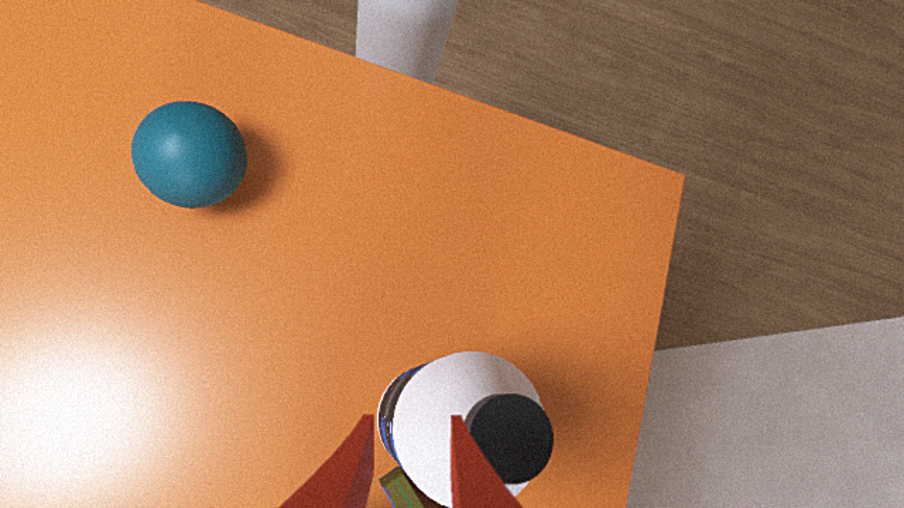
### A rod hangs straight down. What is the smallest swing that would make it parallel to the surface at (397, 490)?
89 degrees

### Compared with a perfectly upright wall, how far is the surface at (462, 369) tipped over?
28 degrees

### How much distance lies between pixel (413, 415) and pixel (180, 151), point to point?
8.2 inches

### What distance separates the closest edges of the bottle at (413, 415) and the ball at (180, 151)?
6.2 inches

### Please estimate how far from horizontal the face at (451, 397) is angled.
62 degrees

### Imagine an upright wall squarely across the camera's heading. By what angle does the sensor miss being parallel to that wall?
73 degrees

